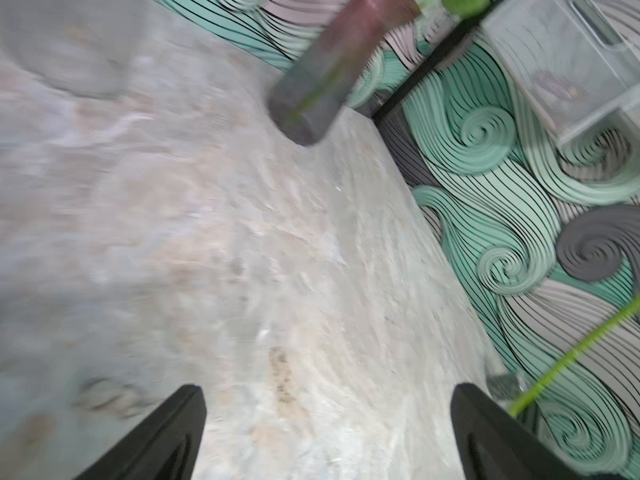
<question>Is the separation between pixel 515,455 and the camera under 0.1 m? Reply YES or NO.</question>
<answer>YES.</answer>
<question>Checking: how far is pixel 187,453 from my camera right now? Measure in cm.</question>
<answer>8.4 cm.</answer>
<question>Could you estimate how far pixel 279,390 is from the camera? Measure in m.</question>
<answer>0.224 m.</answer>
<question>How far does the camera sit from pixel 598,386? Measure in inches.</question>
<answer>20.5 in.</answer>
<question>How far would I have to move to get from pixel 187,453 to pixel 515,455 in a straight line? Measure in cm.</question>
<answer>9.2 cm.</answer>
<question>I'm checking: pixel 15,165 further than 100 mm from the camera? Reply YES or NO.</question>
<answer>YES.</answer>
